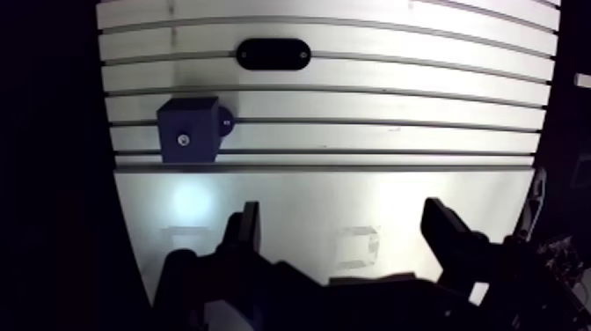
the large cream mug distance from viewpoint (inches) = Large cream mug not found
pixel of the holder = (273, 54)
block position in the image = (188, 130)
